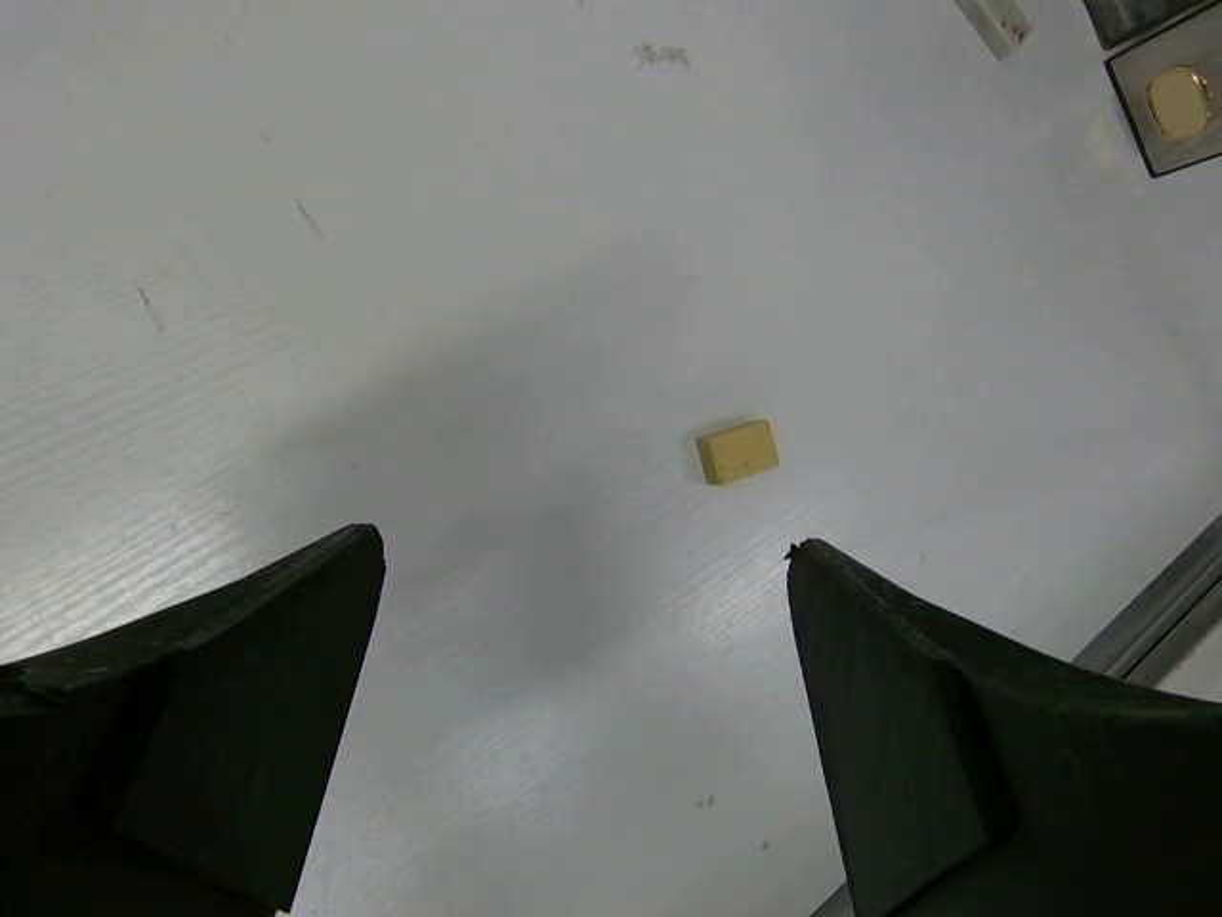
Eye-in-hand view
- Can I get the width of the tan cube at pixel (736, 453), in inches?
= 0.9
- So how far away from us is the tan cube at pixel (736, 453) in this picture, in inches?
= 13.1
